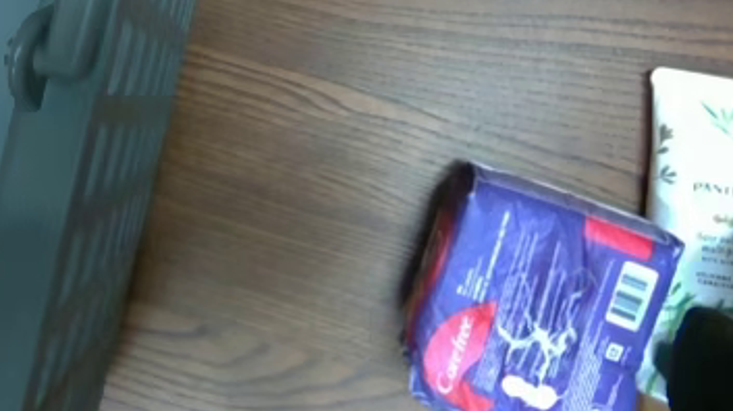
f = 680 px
Depth-wise, along the approach, the purple packet seen at <540, 322> lies in front of the fingers by 0.192 m.
The left/right gap between the gripper fingers and the purple packet seen at <540, 322> measures 0.121 m to the right.
